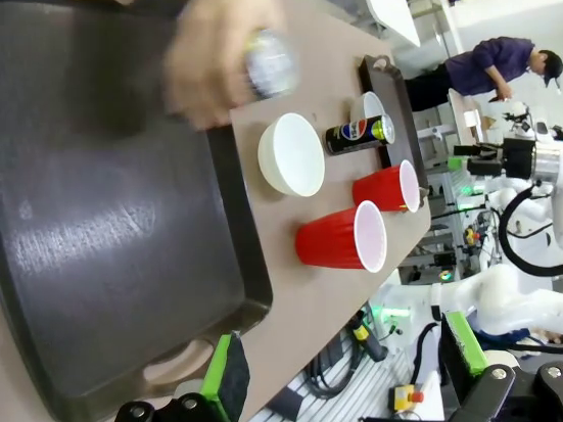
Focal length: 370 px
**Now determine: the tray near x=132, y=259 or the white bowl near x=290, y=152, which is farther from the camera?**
the white bowl

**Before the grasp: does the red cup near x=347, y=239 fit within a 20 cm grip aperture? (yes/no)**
yes

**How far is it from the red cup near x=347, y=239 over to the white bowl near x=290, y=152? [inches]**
5.2 in

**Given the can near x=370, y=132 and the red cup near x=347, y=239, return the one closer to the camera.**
the red cup

